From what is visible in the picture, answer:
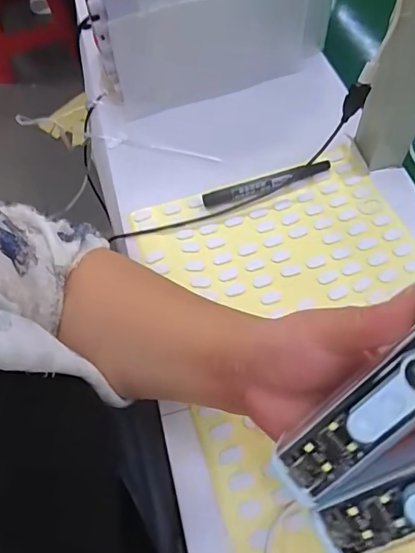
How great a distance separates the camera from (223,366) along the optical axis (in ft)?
0.93

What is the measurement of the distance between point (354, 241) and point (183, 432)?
0.22 m

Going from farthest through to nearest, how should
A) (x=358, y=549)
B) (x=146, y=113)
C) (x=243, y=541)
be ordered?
(x=146, y=113) > (x=243, y=541) > (x=358, y=549)

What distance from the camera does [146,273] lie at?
1.200 ft

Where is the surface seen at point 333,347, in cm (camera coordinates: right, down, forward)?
(6.1, 3.4, 23.4)

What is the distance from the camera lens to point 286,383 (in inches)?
9.96

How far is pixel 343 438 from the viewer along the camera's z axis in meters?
0.23

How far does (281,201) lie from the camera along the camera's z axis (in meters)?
0.45

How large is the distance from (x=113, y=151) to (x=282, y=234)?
0.693 feet

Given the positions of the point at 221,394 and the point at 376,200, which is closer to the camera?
the point at 221,394

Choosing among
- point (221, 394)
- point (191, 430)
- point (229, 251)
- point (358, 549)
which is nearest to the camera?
point (358, 549)

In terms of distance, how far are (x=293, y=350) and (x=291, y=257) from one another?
189 mm

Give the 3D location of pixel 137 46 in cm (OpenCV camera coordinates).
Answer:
(-7.3, -24.0, 45.9)

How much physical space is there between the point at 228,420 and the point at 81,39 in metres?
0.55

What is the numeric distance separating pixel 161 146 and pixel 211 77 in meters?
0.11

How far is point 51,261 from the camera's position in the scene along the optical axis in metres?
0.34

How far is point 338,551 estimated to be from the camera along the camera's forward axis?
234mm

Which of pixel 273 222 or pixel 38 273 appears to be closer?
pixel 38 273

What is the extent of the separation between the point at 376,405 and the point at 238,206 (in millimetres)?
274

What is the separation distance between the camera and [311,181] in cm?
46.4

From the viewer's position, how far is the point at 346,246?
0.42 meters

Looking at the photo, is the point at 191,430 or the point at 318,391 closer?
the point at 318,391

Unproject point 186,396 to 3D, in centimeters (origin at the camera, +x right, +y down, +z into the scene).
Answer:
(-1.4, 7.7, 31.4)
